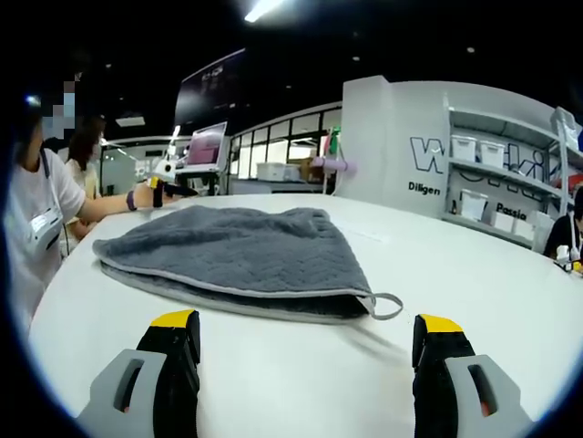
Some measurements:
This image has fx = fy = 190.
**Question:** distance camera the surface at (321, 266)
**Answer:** Approx. 7.9 inches

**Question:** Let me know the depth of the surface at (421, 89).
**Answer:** Approx. 71.6 inches

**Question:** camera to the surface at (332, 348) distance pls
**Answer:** Approx. 4.5 inches

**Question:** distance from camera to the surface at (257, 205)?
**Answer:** Approx. 25.5 inches

